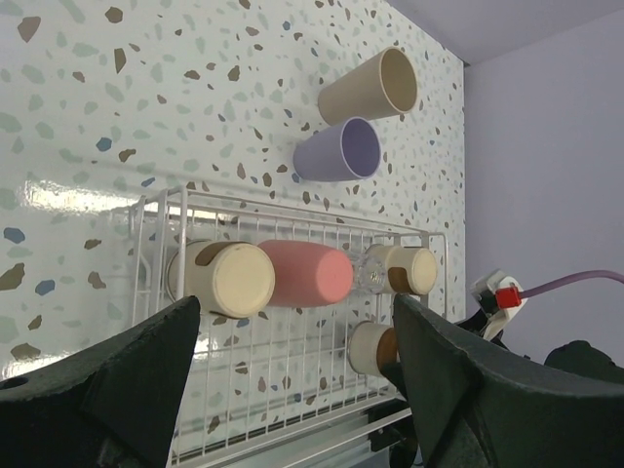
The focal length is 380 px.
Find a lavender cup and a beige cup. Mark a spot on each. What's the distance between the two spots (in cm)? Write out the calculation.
Lavender cup: pixel (343, 163), depth ≈ 45.7 cm
Beige cup: pixel (377, 90), depth ≈ 48.2 cm
Offset in the image plane ≈ 10.8 cm
Depth offset = 48.2 − 45.7 = 2.5 cm
Total distance = √(offset in the image plane² + depth offset²) = √(10.8² + 2.5²) = 11.1 cm
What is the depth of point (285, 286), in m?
0.384
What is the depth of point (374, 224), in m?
0.660
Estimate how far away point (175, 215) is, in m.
0.421
